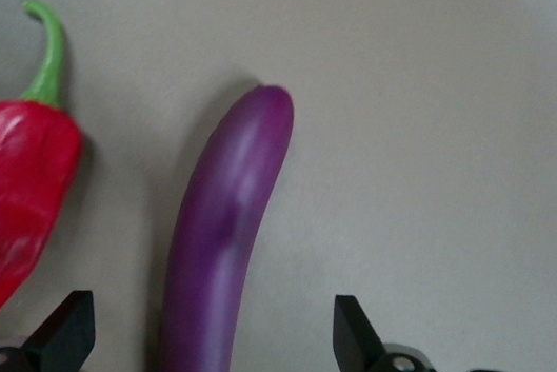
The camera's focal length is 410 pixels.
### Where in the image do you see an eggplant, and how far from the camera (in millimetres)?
<216, 253>, 181 mm

